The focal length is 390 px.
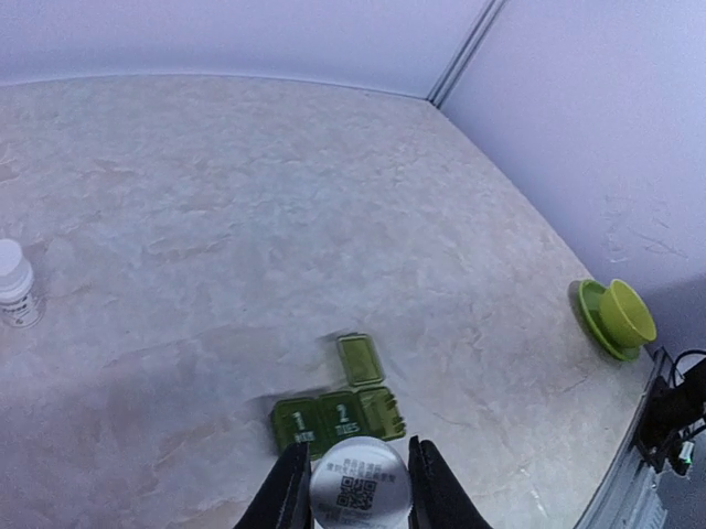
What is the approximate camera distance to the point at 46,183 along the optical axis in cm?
27.0

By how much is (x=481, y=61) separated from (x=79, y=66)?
0.782 meters

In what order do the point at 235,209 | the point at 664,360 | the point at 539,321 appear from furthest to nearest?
the point at 664,360 → the point at 539,321 → the point at 235,209

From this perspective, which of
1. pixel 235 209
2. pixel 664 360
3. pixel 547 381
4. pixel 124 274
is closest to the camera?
pixel 124 274

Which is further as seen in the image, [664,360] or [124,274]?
[664,360]

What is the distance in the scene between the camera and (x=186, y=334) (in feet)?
0.827

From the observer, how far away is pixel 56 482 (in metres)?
0.151

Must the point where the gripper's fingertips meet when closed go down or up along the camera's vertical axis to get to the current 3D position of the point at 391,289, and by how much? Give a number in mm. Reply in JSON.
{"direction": "up", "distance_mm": 28}

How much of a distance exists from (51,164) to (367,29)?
561 millimetres

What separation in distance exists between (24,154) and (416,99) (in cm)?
72.0

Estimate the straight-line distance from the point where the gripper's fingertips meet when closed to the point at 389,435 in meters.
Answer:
0.162

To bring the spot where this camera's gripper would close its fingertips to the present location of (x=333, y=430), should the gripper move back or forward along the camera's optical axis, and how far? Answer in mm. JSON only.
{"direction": "forward", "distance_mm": 132}

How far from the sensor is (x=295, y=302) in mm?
311

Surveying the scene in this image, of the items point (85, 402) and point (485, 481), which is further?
point (485, 481)

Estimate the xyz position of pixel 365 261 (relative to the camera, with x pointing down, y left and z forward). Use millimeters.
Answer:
(-3, -11, 376)

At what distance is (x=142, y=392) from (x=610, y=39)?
2.808ft

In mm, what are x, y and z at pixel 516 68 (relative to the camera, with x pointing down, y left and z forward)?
(-414, -343, 704)

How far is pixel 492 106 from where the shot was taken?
2.531 ft

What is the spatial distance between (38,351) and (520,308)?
474 millimetres

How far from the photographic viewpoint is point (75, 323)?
8.53 inches

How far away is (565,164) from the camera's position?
676 mm

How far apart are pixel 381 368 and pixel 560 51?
0.721 meters

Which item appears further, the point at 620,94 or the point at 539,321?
the point at 620,94

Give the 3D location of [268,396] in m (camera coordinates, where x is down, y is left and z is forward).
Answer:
(0.089, 0.058, 0.250)

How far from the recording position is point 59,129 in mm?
313

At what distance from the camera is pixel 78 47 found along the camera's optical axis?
375 mm

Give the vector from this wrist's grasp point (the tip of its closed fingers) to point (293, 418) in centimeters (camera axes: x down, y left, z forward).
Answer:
(4.2, 3.8, 12.7)
